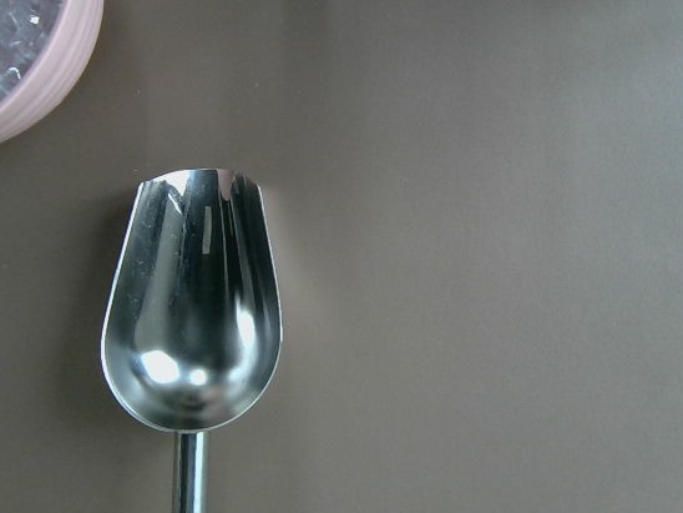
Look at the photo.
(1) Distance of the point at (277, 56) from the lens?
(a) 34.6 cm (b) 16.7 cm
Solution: a
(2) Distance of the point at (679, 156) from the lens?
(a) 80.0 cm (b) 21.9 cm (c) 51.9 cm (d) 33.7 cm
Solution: d
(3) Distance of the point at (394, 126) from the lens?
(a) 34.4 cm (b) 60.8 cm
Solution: a
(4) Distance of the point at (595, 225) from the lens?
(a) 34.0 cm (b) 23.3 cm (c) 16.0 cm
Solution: a
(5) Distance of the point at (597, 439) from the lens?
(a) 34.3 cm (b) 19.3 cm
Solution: a
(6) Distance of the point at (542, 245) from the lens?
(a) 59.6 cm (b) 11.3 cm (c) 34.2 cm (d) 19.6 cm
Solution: c
